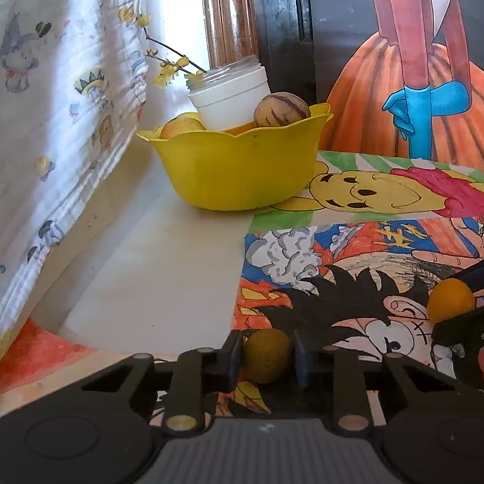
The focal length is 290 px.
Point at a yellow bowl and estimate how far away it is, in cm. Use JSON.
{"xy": [241, 170], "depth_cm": 25.6}
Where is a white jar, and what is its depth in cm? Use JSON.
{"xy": [229, 95], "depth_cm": 23.7}
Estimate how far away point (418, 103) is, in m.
0.557
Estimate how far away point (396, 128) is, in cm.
60.3
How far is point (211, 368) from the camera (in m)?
0.103
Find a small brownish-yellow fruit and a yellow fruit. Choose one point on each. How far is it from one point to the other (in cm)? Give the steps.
Small brownish-yellow fruit: at (267, 354), depth ≈ 13.8 cm
Yellow fruit: at (180, 127), depth ≈ 27.2 cm
Difference in the image plane ≈ 20.8 cm
Depth difference = 27.2 − 13.8 = 13.4 cm
Straight-line distance = √(difference in the image plane² + depth difference²) = √(20.8² + 13.4²) = 24.7 cm
